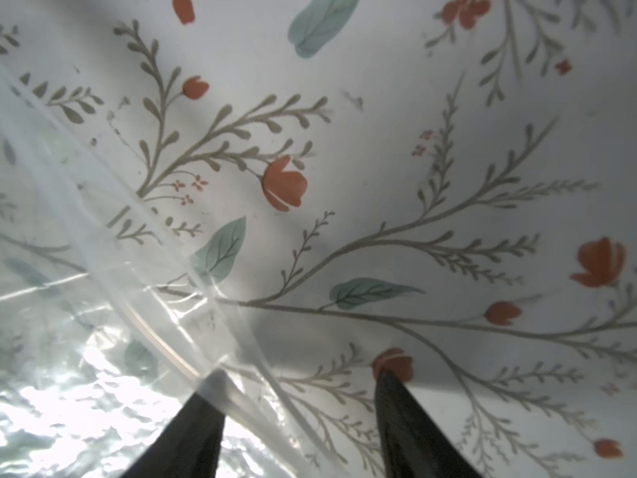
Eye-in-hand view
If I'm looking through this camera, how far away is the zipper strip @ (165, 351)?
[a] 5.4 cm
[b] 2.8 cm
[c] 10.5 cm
c
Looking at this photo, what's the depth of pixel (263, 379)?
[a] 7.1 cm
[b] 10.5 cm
b
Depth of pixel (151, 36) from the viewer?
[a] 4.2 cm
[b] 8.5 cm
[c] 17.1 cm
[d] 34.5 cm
b
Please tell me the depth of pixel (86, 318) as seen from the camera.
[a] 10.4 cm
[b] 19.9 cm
a
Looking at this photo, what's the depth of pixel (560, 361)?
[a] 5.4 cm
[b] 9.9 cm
b
